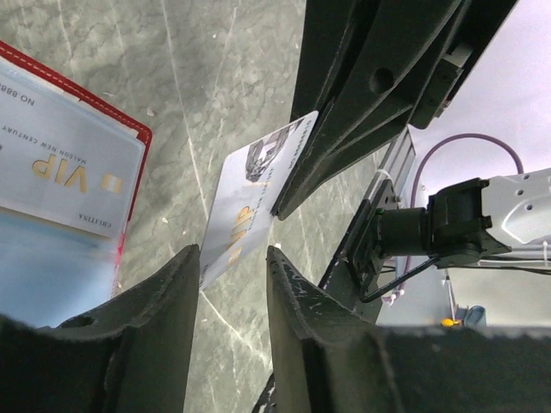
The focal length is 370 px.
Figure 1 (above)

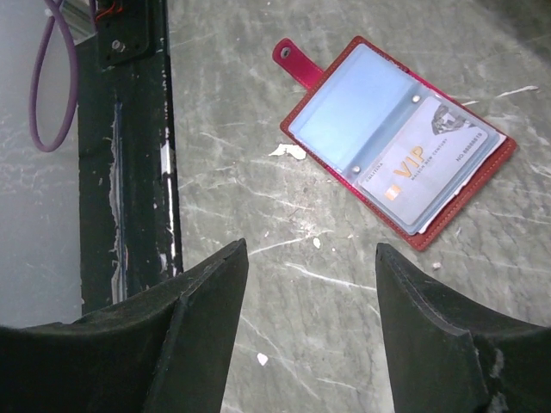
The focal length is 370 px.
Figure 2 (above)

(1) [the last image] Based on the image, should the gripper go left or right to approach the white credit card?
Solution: Right.
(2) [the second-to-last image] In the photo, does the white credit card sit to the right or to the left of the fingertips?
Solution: Left.
